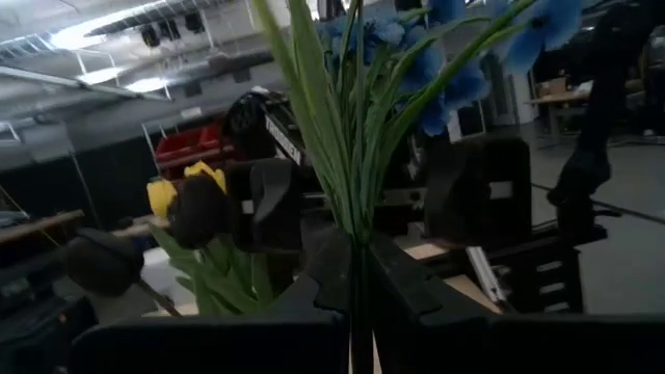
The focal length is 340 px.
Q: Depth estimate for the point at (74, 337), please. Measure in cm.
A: 198.5 cm or so.
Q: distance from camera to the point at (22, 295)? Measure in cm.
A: I'd estimate 305.4 cm.
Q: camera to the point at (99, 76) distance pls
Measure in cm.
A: The depth is 404.8 cm.
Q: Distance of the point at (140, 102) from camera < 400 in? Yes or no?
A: yes
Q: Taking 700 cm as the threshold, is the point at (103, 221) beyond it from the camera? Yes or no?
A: no
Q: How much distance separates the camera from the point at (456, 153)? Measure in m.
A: Close to 0.192 m.
